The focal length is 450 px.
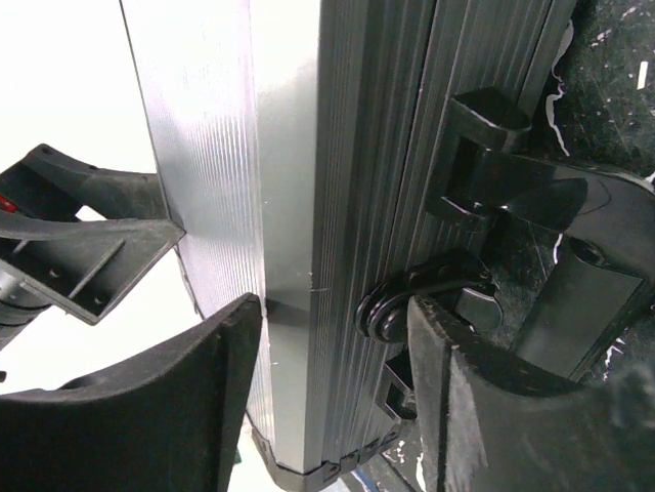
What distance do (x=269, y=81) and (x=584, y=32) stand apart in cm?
9.5

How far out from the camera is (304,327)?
147mm

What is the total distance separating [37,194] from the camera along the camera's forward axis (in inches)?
12.73

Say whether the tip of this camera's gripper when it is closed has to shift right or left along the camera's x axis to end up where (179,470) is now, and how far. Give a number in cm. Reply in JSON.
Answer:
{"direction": "left", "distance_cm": 2.9}

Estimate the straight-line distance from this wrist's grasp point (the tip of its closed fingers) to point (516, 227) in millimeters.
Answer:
79

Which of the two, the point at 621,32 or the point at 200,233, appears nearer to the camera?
the point at 621,32

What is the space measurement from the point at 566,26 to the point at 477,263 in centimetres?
8.3

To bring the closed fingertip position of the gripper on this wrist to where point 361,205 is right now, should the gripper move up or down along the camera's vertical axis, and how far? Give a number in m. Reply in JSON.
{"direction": "up", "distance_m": 0.030}

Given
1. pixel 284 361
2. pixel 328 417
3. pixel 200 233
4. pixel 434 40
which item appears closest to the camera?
pixel 434 40

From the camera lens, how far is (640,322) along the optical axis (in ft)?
0.446

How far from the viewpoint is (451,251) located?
0.161m

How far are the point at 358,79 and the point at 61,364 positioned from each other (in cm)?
85.6

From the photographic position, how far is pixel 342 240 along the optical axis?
0.412ft

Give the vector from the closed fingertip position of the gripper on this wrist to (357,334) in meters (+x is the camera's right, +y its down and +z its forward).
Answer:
(0.010, 0.014, 0.016)

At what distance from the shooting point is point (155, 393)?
7.4 centimetres

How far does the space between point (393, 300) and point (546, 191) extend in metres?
0.061

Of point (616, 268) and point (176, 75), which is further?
point (176, 75)

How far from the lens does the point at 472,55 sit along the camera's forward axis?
0.107 m

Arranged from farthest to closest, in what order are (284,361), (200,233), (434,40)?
(200,233)
(284,361)
(434,40)

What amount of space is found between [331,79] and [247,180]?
0.050m

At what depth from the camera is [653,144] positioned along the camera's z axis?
11.7 cm

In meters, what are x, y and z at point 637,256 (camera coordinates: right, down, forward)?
(0.084, 0.003, 0.114)

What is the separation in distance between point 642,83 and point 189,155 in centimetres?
16.6

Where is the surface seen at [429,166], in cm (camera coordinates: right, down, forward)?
(2.9, -2.3, 12.5)

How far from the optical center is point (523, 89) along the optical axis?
12.5 cm

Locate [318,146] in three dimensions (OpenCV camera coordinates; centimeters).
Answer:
(-0.2, -2.3, 10.1)
